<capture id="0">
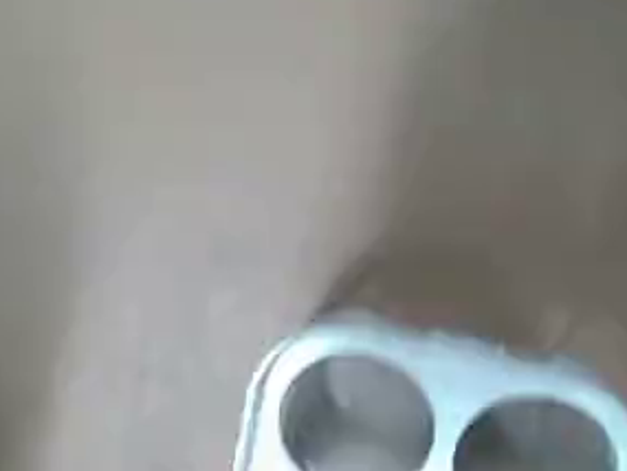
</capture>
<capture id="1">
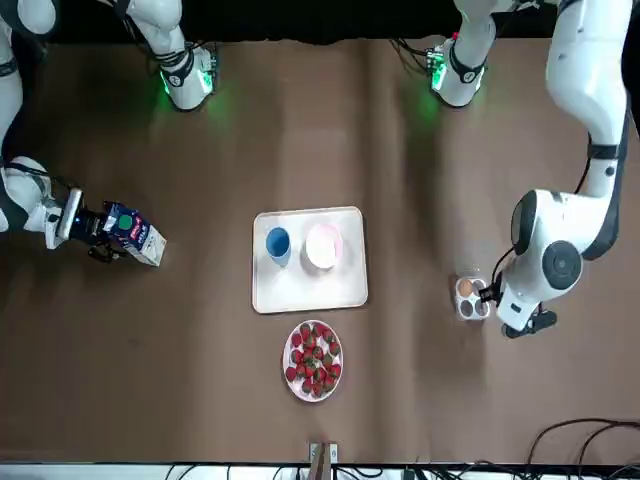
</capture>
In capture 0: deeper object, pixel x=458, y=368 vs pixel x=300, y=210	pixel x=300, y=210
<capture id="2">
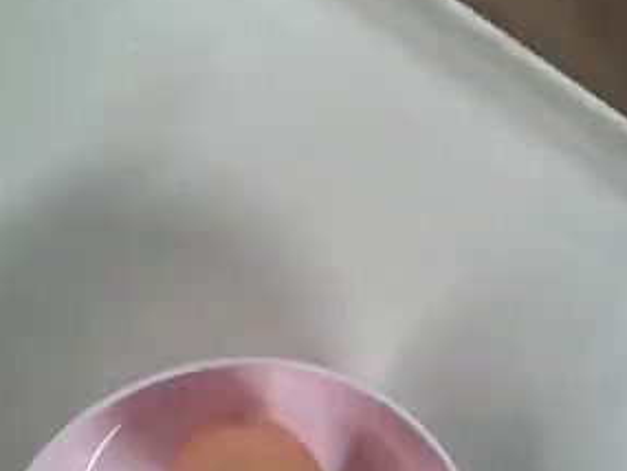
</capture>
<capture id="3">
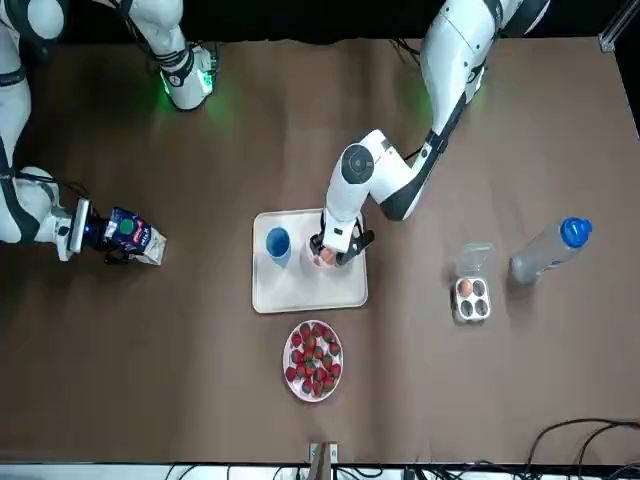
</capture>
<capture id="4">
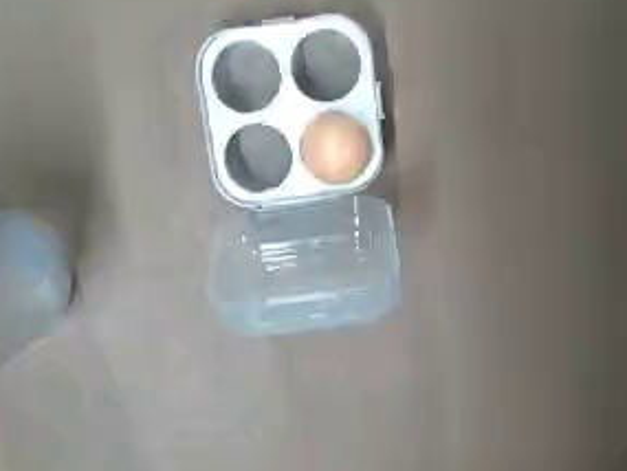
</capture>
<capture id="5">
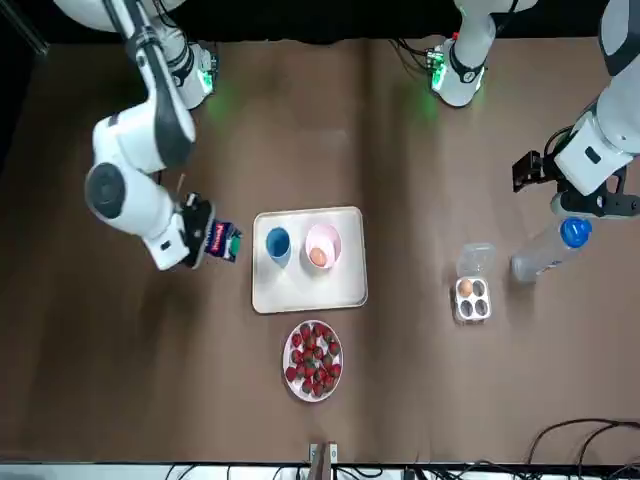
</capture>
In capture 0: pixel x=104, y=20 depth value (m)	0.25
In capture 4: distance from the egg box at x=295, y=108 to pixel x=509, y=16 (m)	0.14
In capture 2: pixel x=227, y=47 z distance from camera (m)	0.23
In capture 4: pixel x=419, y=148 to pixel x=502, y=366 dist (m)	0.15
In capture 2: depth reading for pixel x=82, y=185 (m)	0.22
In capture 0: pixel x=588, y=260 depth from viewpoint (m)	0.23
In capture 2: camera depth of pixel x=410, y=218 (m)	0.24
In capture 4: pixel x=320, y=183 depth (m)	0.50
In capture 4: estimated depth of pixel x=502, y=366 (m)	0.56
